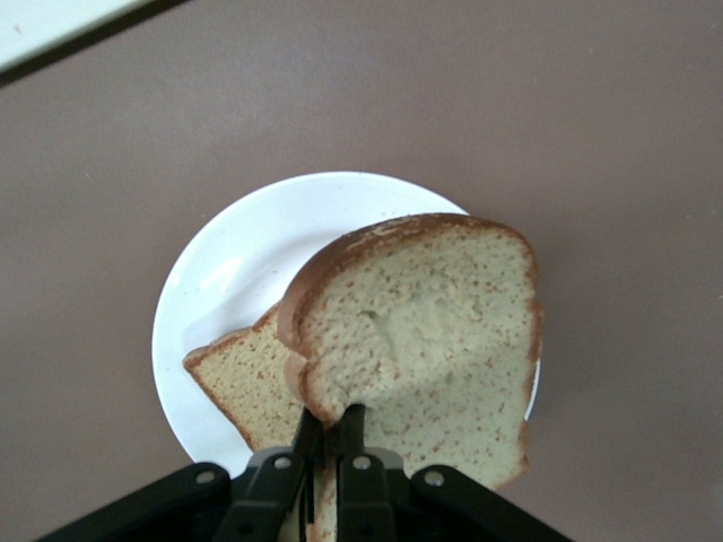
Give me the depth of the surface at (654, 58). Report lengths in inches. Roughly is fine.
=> The depth is 10 in.
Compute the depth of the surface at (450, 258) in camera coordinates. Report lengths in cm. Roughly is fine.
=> Approximately 17 cm.
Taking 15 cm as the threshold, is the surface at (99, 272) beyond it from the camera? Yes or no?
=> Yes
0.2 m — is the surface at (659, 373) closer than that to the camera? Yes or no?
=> No
